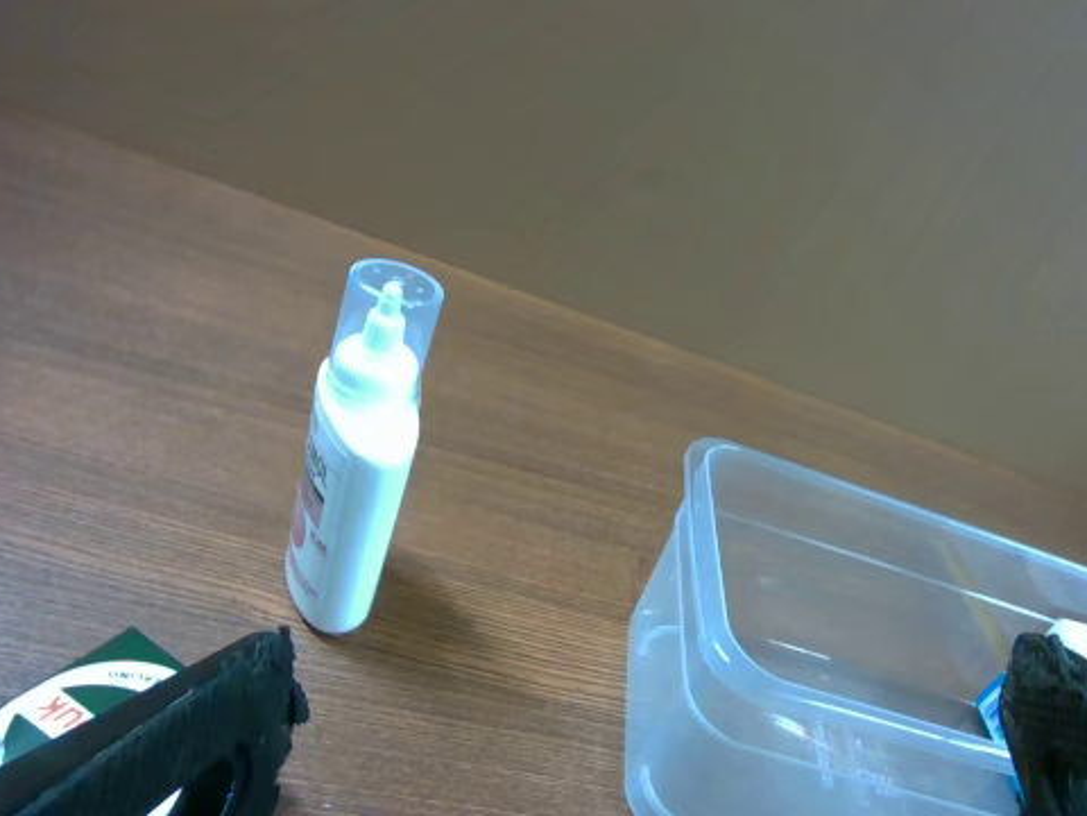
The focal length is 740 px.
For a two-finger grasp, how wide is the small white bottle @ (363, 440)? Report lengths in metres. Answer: about 0.03 m
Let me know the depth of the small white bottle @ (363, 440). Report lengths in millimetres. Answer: about 235 mm
